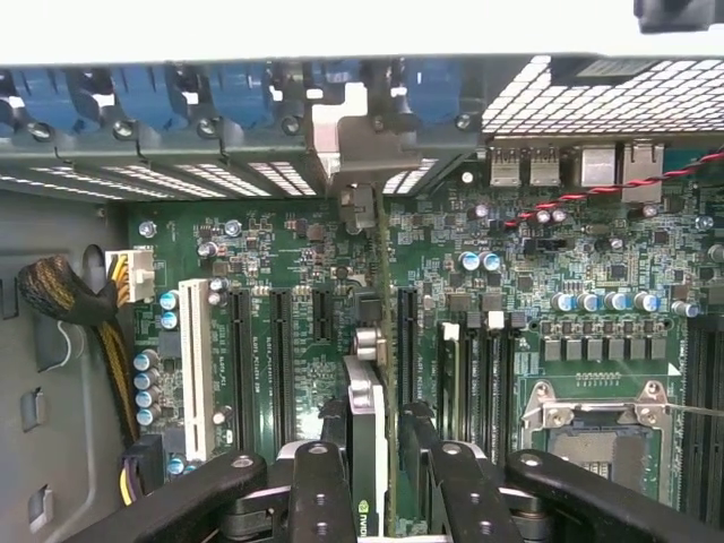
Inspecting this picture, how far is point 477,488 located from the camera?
0.289 feet

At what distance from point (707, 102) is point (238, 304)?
0.197 metres

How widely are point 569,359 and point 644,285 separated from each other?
0.053 metres

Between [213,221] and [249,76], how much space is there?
135mm

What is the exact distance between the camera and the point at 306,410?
223mm

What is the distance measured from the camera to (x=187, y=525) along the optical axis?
8.0 centimetres

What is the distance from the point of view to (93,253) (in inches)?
8.04

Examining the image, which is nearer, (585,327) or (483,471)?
(483,471)

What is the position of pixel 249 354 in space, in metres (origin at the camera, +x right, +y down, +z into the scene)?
(-0.055, 0.038, 0.221)

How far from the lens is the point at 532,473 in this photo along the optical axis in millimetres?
95

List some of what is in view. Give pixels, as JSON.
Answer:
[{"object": "gpu", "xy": [385, 283]}]

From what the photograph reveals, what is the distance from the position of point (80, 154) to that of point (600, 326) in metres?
0.225

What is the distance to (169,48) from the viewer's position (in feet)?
0.214

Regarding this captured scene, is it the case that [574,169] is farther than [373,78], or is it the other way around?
[574,169]

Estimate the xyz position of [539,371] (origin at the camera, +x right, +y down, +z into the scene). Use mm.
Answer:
(89, 47, 222)

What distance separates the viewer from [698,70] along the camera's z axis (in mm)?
113

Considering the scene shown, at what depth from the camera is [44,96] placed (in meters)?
0.093

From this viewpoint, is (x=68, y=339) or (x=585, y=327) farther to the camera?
(x=585, y=327)
